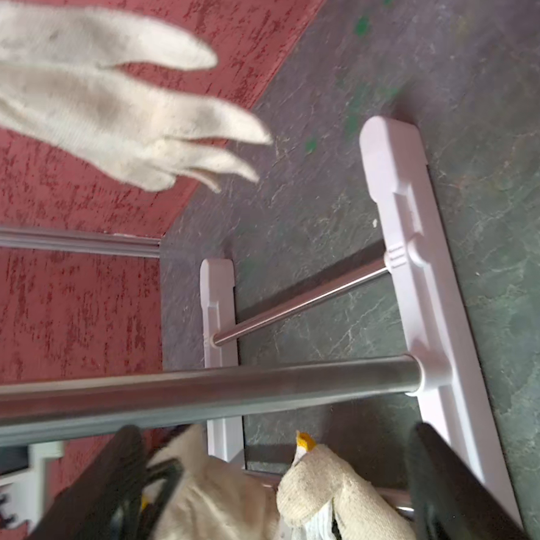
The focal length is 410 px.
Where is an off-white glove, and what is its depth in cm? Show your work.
Location: (21, 63)
Edges: (30, 136), (72, 7)
Apparent size = sqrt((72 - 30)**2 + (136 - 7)**2) = 136 px
Physical size ~ 7.3 cm
Distance from the camera = focal length * physical size / apparent size = 410 * 7.3 / 136 = 22.0 cm
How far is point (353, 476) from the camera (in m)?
0.304
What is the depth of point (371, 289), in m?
0.395
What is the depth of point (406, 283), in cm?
30.6
